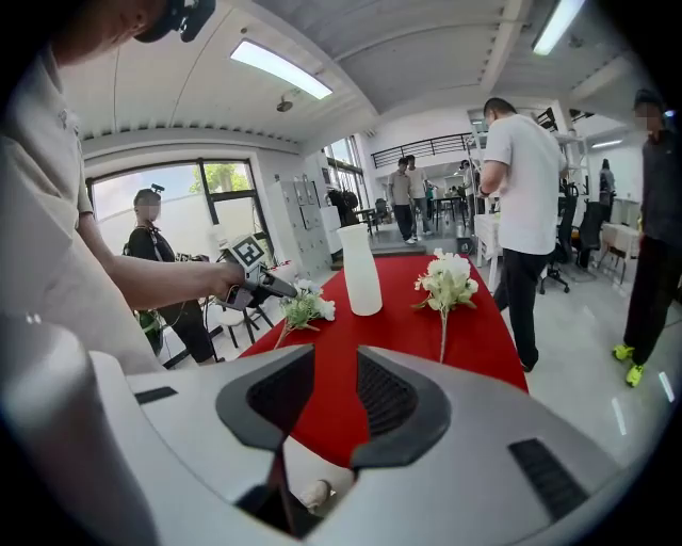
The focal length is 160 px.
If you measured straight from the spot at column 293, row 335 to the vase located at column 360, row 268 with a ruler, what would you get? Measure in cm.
25.7cm
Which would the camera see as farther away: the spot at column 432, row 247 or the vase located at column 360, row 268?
the spot at column 432, row 247
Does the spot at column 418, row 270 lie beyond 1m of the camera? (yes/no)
no
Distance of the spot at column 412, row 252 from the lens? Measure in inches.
106.9in
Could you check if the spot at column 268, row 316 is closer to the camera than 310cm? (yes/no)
yes
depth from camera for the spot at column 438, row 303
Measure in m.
0.319m
